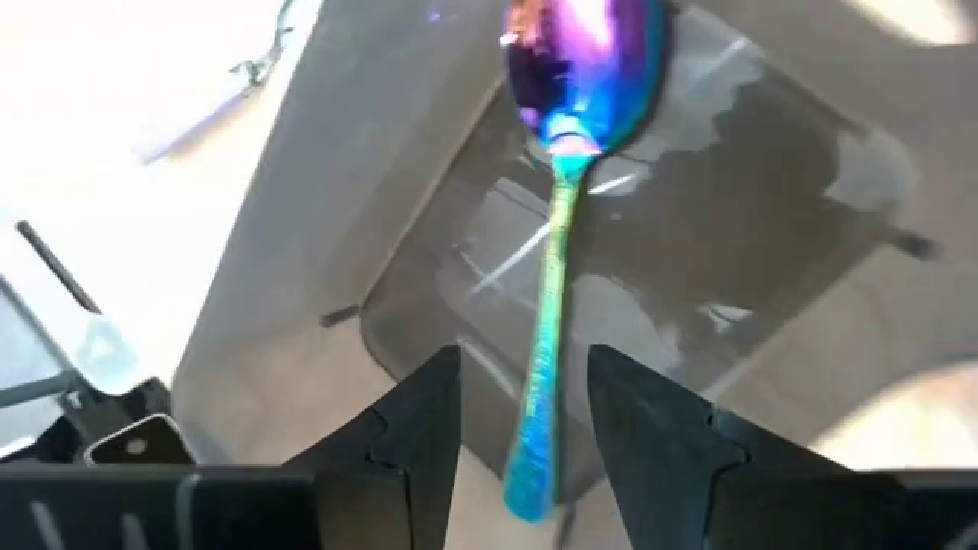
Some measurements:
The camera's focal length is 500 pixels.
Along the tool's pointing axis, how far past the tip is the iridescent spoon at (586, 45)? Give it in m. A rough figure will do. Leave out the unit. 0.04
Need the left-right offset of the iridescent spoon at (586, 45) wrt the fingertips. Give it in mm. right 14
